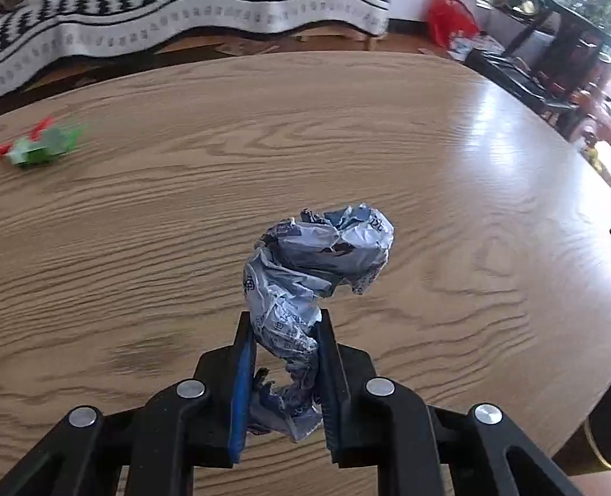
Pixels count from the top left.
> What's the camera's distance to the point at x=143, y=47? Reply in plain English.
The point at x=143, y=47 lies at roughly 78.5 centimetres from the camera.
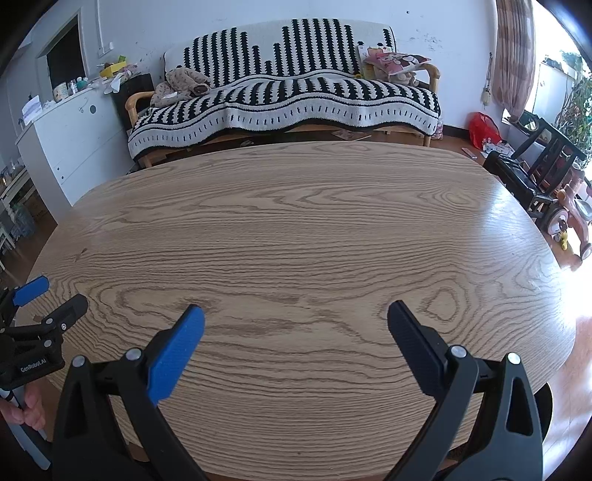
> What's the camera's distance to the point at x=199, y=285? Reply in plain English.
The point at x=199, y=285 lies at roughly 23.7 centimetres from the camera.
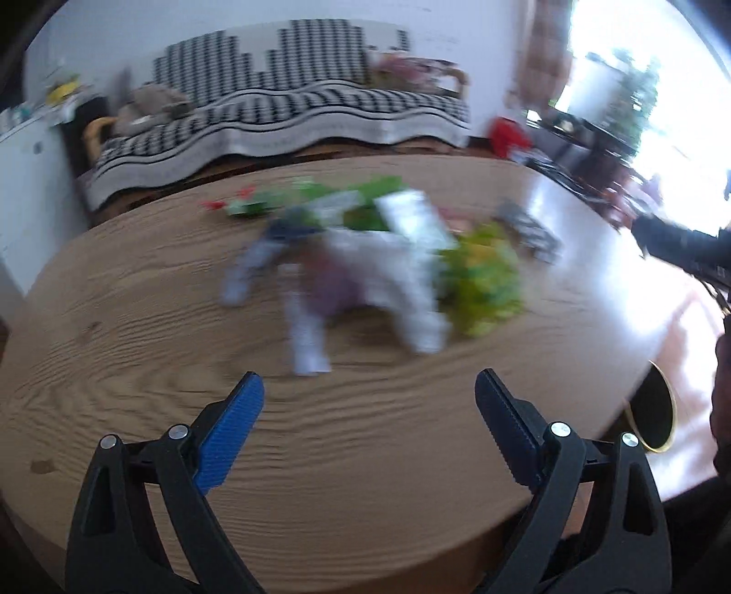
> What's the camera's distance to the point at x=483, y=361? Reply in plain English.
The point at x=483, y=361 lies at roughly 21.3 centimetres from the camera.
